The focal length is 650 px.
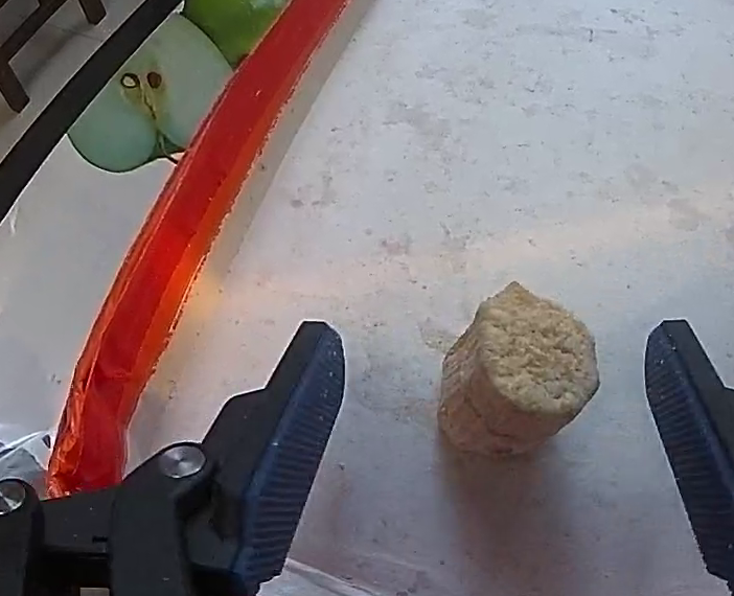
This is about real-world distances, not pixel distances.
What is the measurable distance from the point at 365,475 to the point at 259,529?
2.35 inches

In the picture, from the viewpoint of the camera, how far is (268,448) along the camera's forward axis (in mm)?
90

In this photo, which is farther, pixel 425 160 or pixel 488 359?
pixel 425 160

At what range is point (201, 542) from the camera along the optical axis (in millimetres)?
78

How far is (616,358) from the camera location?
145mm

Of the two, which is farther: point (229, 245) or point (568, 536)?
point (229, 245)

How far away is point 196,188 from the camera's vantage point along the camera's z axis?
147 mm

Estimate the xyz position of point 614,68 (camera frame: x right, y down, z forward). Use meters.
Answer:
(0.078, -0.072, 0.184)

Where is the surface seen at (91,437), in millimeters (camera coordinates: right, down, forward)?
(-57, 30, 122)

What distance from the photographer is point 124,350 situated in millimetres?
133

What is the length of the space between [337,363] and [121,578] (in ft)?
0.209

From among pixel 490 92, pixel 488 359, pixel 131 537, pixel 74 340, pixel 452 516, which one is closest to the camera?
pixel 131 537

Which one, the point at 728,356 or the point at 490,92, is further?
the point at 490,92

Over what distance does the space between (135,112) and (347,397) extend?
0.106 meters

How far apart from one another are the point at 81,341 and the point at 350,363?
7.2 cm

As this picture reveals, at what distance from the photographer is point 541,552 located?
12.9 cm

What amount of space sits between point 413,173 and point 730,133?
9.9 centimetres

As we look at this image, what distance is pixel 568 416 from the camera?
11.0 centimetres

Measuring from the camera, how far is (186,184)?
144 mm

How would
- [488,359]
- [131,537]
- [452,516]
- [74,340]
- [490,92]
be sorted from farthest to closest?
[490,92] → [74,340] → [452,516] → [488,359] → [131,537]

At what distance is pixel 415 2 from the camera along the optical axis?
0.668 ft

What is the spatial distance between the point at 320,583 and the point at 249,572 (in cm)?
6.0

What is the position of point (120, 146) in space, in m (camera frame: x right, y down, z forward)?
(-0.074, -0.041, 0.178)
